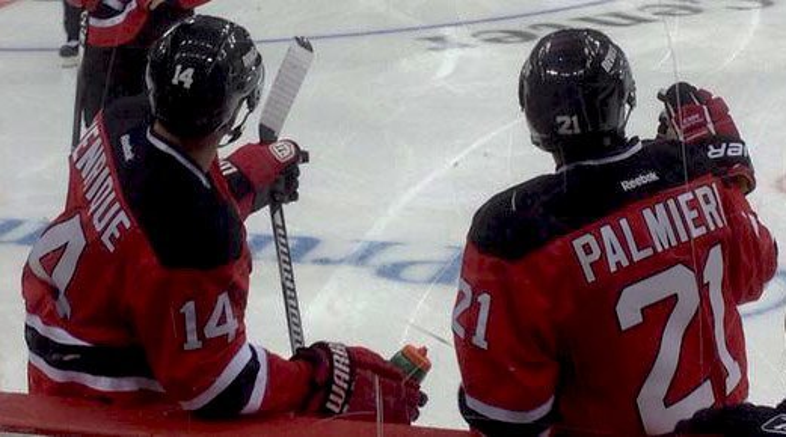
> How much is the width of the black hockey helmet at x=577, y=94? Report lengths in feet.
0.7 ft
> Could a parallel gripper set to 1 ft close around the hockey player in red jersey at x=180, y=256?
no
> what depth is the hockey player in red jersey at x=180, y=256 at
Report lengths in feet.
13.5 ft
